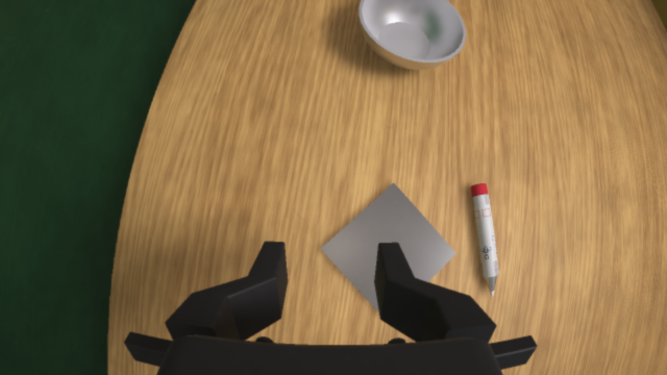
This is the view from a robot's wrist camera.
the bowl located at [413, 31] vertical offset from gripper line, end-effector frame: 4.5 inches up
the tile from gripper fingertips: 4.8 inches
gripper aim correction toward pixel [340, 91]: 0.3 inches right, 2.1 inches up
delta to pixel [599, 126] (gripper frame): 13.2 inches right, 1.5 inches up, 7.3 inches forward
sideways offset of the bowl from fingertips: 3.3 inches right
left/right shift for pixel [599, 253]: 11.8 inches right
L/R of the marker w.r.t. gripper: right
measured depth of the marker: 9.3 inches
